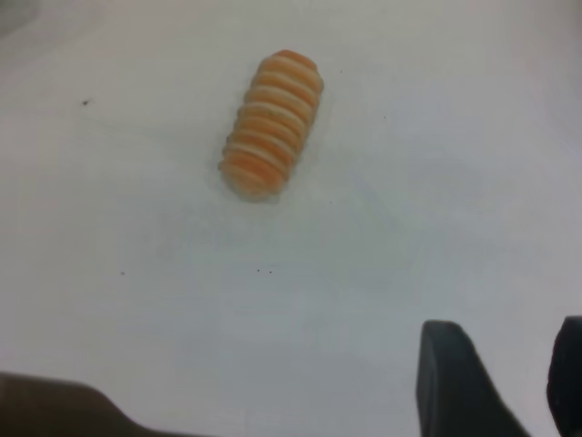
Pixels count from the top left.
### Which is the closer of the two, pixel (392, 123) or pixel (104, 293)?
Pixel (104, 293).

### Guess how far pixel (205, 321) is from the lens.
0.424 m.

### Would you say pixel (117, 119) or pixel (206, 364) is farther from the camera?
Pixel (117, 119).

